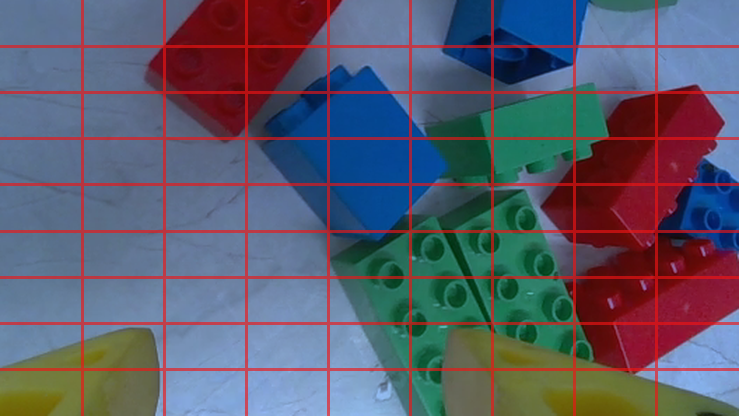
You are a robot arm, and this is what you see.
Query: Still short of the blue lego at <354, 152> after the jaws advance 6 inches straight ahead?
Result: no
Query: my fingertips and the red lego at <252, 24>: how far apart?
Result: about 3.8 inches
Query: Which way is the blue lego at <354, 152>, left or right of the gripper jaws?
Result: right
